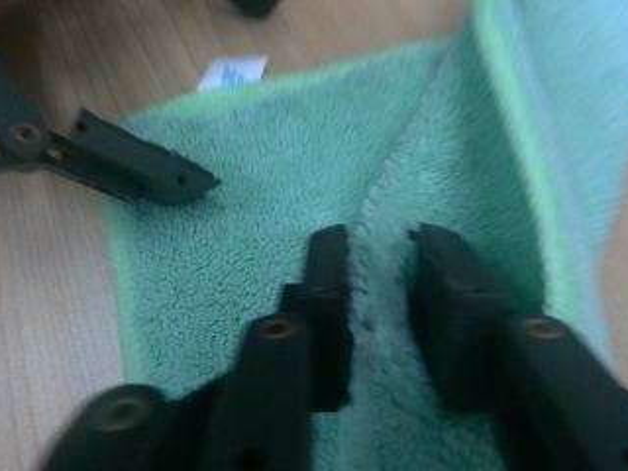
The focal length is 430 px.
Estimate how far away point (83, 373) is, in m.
0.127
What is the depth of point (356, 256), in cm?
10.3
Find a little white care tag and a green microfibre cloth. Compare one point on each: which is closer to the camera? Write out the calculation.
Little white care tag: pixel (230, 71), depth ≈ 16.1 cm
Green microfibre cloth: pixel (466, 132), depth ≈ 12.5 cm
Compare the depths: 12.5 < 16.1
Closer: green microfibre cloth
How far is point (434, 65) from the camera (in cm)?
15.4
